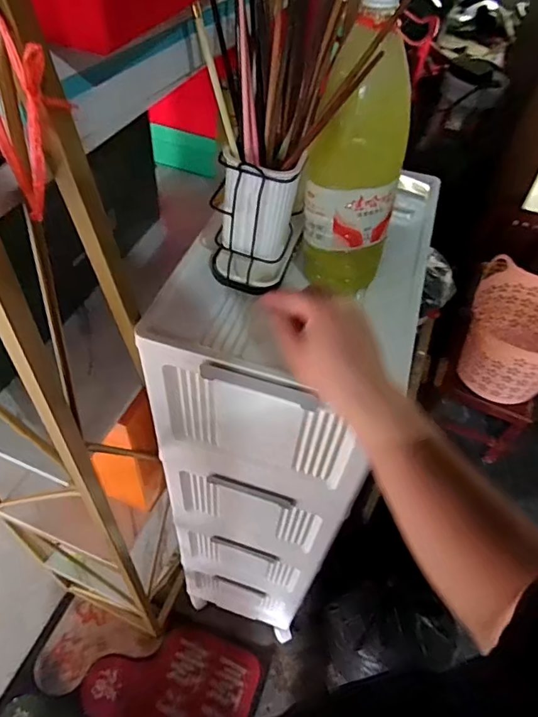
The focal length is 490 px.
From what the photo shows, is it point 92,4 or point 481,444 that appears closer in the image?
point 92,4

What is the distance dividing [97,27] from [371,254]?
0.384 metres

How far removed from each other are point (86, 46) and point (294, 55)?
0.229 m

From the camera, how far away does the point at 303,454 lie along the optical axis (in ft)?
2.029

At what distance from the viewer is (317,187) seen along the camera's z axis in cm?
51.0

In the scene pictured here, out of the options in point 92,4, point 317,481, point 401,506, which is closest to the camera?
point 92,4

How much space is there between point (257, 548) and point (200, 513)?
13.2cm

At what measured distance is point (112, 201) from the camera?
93.1cm

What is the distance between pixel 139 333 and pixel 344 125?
0.292m

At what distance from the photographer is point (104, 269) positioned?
1.483 ft

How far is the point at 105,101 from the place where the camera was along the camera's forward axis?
39.9 centimetres

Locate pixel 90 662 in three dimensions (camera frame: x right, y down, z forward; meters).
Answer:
(-0.450, 0.764, 1.222)

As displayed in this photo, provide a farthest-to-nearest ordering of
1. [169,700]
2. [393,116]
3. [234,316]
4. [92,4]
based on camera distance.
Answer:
[169,700], [234,316], [393,116], [92,4]

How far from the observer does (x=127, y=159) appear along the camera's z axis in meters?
0.917

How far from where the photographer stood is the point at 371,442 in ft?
1.363

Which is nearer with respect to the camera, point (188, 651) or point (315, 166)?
point (315, 166)

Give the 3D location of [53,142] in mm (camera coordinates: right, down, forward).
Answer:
(-151, -152, 342)

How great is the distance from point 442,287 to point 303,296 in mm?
741

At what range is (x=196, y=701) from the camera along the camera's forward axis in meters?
1.207

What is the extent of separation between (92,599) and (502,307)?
1.472m

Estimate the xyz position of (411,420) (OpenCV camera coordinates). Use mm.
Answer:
(118, 52, 400)

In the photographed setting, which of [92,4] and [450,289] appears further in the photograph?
[450,289]

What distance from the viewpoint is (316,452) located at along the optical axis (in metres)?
0.610
